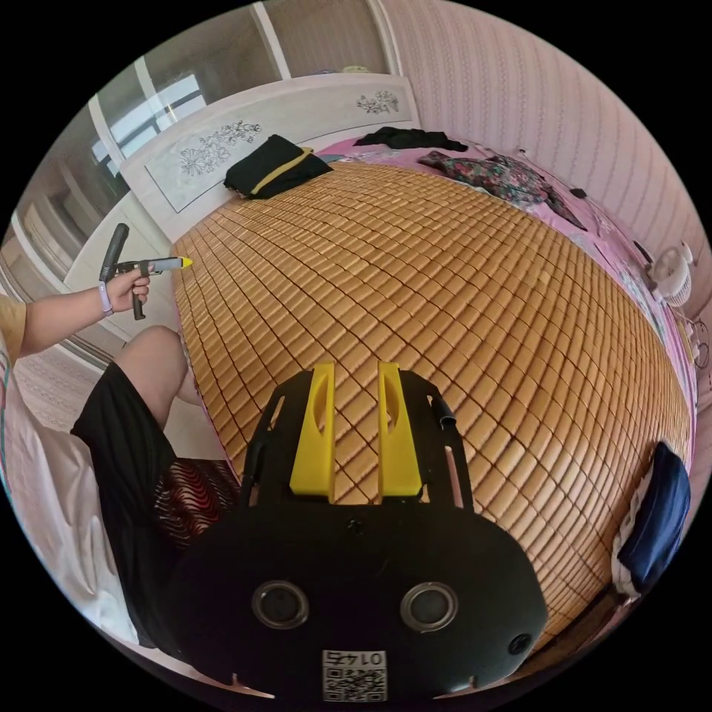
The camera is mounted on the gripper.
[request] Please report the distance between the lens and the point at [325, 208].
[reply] The point at [325, 208] sits about 45.8 centimetres away.
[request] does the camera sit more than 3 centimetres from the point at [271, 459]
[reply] Yes
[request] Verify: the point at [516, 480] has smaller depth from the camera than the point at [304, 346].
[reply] Yes
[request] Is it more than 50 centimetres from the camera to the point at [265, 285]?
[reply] No
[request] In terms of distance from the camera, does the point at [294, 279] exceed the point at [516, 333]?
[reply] Yes
